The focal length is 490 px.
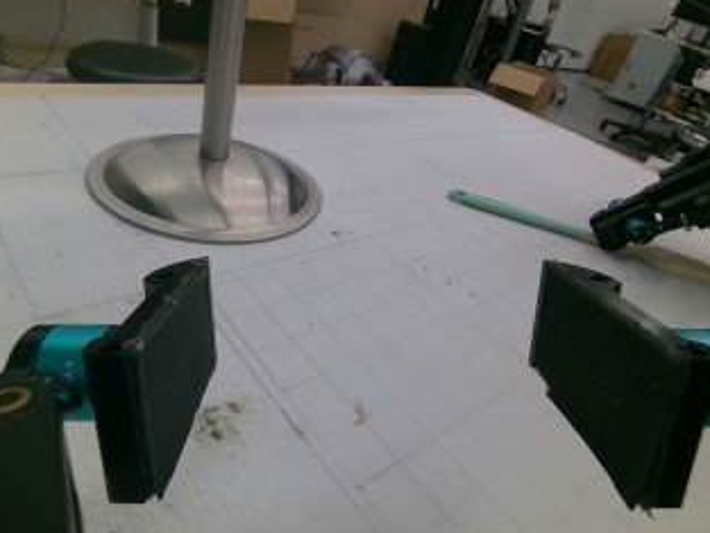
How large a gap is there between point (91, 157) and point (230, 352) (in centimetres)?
19.6

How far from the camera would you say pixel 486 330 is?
26.5cm

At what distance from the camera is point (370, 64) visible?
263.2cm

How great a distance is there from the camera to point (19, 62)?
6.685ft

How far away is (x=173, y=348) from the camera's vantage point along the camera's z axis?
0.08 m

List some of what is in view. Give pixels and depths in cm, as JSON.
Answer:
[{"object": "utensil", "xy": [513, 212], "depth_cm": 39.0}]

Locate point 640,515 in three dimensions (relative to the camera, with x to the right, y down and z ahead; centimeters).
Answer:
(10.9, 9.5, 19.2)

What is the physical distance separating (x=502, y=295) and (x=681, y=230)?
0.28m

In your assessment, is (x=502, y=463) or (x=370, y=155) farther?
(x=370, y=155)

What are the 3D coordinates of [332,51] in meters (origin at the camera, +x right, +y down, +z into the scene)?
(-0.123, -1.143, 2.604)

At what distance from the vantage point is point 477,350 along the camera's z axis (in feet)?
0.82

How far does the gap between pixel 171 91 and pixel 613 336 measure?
18.33 inches

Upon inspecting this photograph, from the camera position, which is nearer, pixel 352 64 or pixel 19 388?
pixel 19 388

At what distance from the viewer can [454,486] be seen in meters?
0.18

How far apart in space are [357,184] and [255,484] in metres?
0.26

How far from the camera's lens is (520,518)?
0.584ft

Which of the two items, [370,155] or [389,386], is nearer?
[389,386]

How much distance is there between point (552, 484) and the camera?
0.19 m
